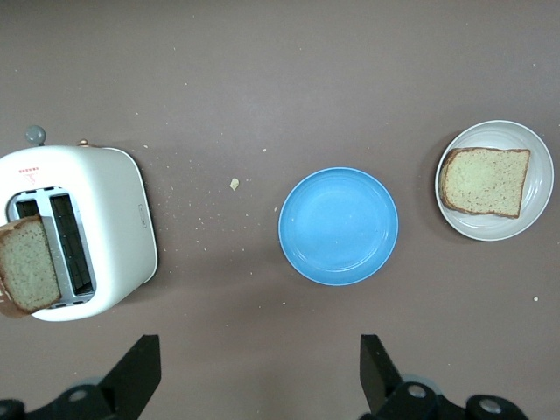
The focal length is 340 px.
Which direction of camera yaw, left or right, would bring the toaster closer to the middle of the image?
left
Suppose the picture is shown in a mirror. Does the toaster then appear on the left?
no
